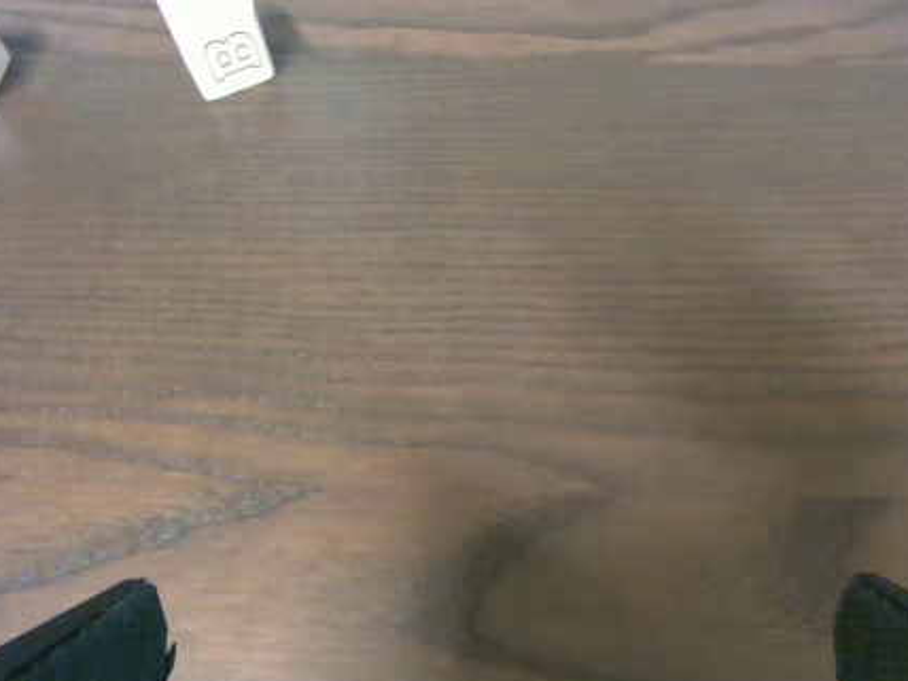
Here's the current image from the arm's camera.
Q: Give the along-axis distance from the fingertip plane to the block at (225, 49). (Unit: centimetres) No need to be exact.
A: 21 centimetres
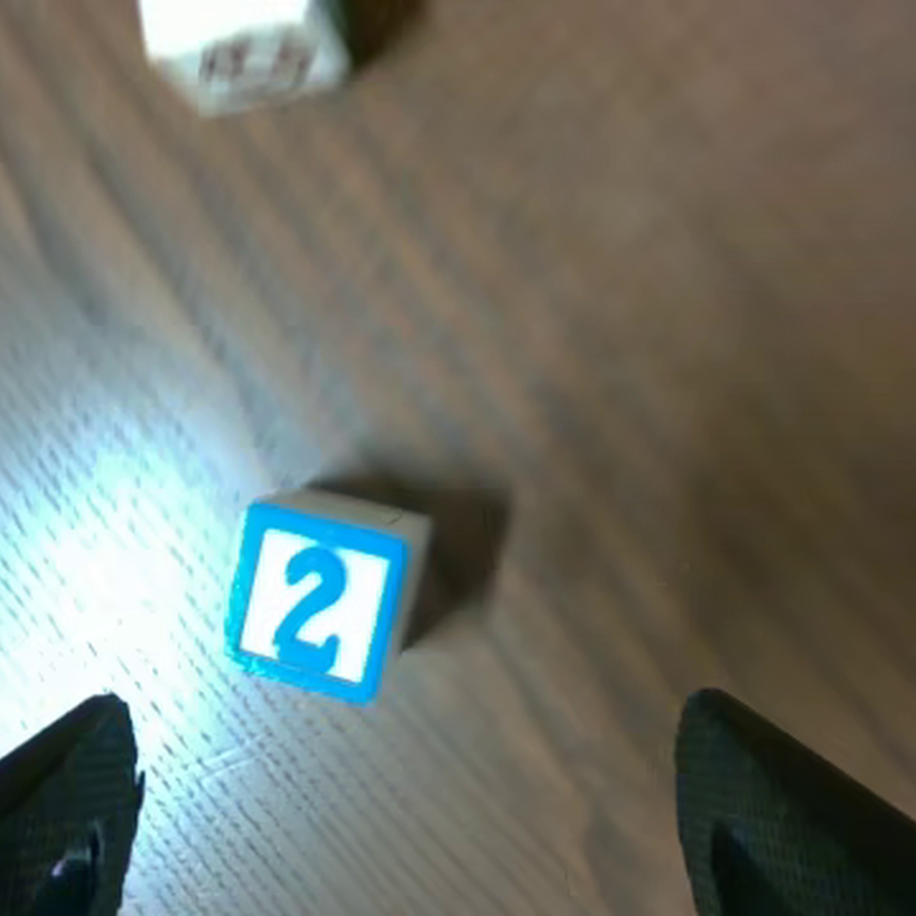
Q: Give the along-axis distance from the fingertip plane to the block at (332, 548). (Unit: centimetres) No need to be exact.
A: 5 centimetres
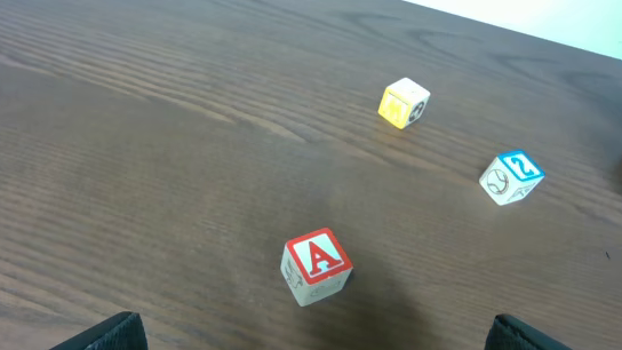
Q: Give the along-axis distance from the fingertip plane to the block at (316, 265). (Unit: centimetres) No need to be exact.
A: 10 centimetres
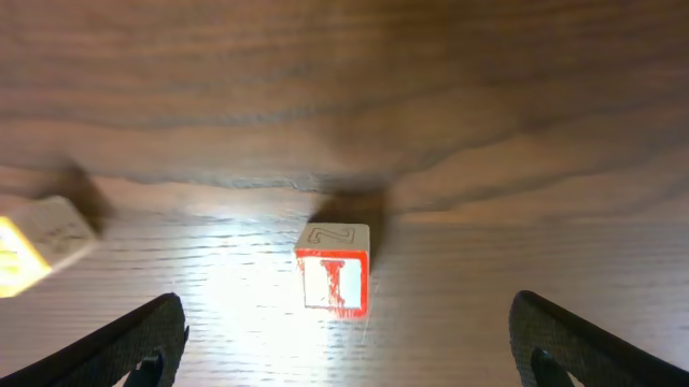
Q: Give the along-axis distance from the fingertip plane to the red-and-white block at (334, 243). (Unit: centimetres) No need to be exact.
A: 5 centimetres
